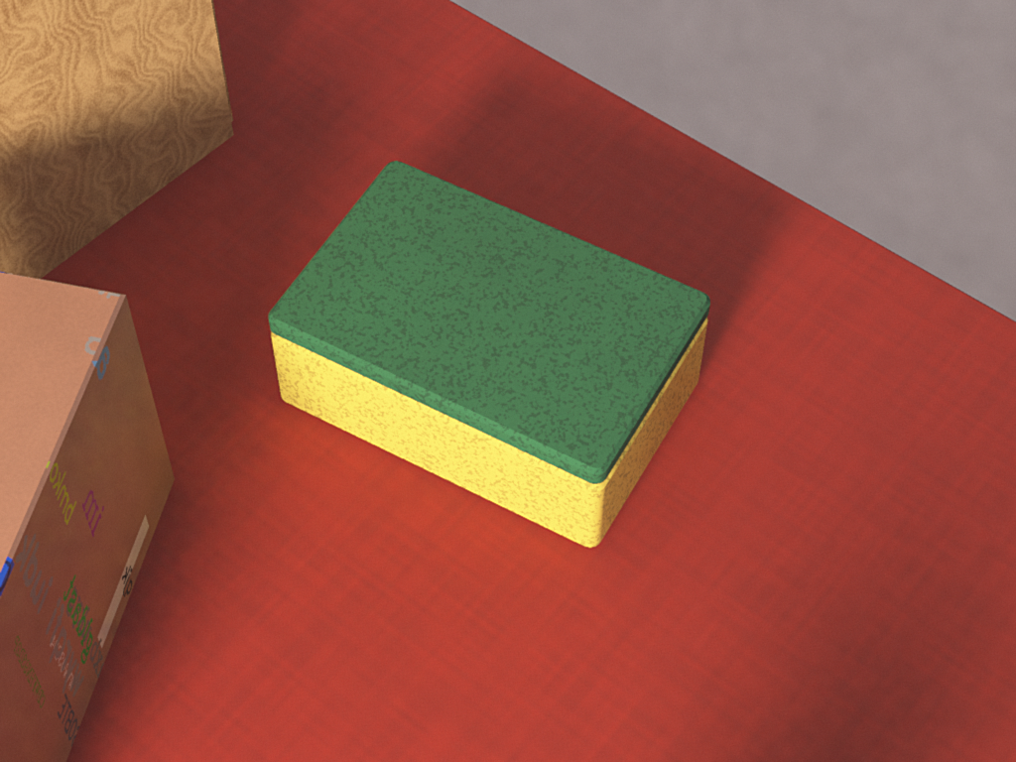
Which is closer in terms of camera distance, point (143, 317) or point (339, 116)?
point (143, 317)

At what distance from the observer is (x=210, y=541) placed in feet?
1.425

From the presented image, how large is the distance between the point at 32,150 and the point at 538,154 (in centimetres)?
13.5

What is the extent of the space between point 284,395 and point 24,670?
109 mm

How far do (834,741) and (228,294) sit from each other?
7.38 inches

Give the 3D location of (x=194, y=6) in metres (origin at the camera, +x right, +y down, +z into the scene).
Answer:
(-0.078, -0.093, 0.463)

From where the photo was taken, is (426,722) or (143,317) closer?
(426,722)

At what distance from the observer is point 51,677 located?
38.2 cm

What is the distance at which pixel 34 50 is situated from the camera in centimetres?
42.8

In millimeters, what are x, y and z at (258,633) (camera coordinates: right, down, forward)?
(-56, 57, 421)

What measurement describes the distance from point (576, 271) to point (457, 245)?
0.029 metres

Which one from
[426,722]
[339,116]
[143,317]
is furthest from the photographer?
[339,116]

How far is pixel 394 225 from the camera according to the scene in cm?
44.4

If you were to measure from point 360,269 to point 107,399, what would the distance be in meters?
0.077

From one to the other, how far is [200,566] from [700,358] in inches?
5.04

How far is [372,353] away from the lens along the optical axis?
0.423 meters

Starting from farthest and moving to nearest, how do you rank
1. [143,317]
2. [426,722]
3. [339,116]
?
[339,116] → [143,317] → [426,722]

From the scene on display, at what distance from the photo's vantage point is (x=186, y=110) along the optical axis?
485mm

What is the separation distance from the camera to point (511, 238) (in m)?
0.442

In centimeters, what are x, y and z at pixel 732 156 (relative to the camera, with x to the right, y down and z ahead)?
(13.0, -13.0, 108.3)

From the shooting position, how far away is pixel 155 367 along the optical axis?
18.22 inches

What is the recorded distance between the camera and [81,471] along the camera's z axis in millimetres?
378

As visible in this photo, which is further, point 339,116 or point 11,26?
point 339,116
